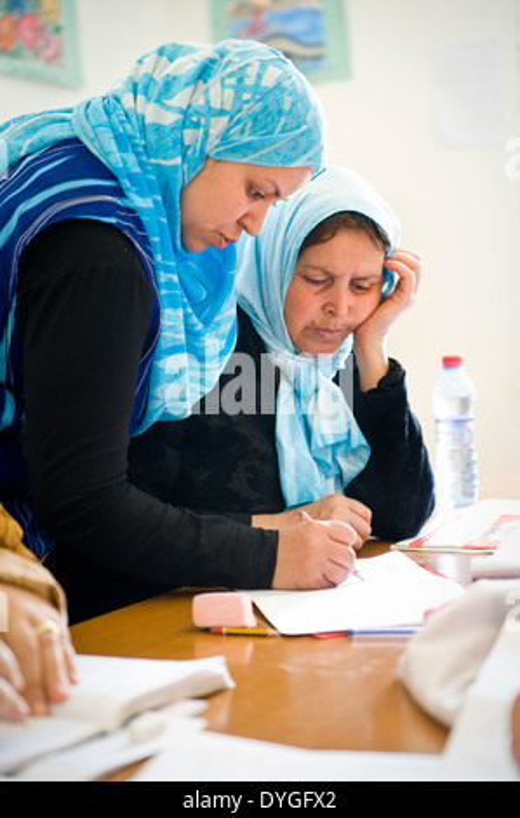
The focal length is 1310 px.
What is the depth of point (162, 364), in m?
1.596
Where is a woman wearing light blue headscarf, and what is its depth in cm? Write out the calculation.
Pixel: (303, 401)
Edges: (258, 585), (355, 174)
Size in the image = √((355 − 258)² + (585 − 174)²) = 422 px
Physical size ≈ 60.1 cm
Distance = focal length × physical size / size in the image = 1310 × 60.1 / 422 = 186.6 cm
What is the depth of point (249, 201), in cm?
160.1
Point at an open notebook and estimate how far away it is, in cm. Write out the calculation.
Pixel: (360, 599)
Edges: (263, 613), (460, 585)
Size in the image = √((460 − 263)² + (613 − 585)²) = 199 px
Physical size ≈ 22.0 cm
Distance = focal length × physical size / size in the image = 1310 × 22.0 / 199 = 144.8 cm
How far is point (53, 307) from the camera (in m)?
1.399
